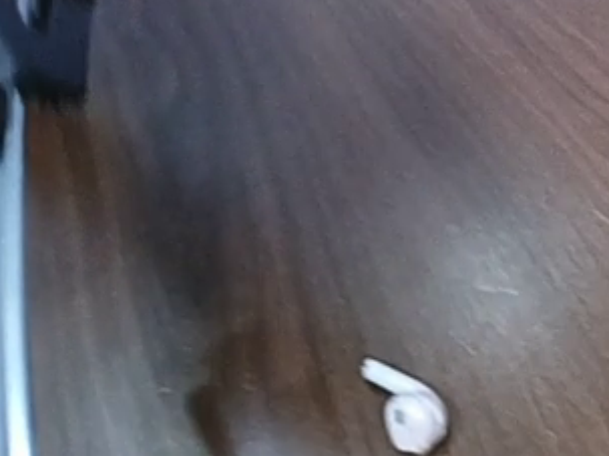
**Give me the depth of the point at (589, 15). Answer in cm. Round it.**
About 25 cm

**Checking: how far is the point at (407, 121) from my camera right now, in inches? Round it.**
About 10 in

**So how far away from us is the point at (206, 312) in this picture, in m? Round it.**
About 0.24 m

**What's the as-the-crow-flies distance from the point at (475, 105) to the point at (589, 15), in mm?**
About 65 mm

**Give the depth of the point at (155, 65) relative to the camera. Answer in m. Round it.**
About 0.34 m

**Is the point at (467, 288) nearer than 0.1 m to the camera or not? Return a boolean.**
False

